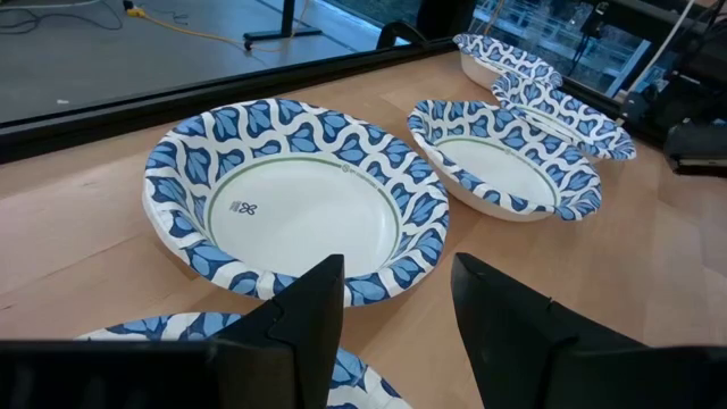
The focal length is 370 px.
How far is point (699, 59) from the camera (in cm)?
50.9
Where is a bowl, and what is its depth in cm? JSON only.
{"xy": [518, 174], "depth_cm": 39.1}
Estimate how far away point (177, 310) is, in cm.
19.6
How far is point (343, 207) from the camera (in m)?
0.285
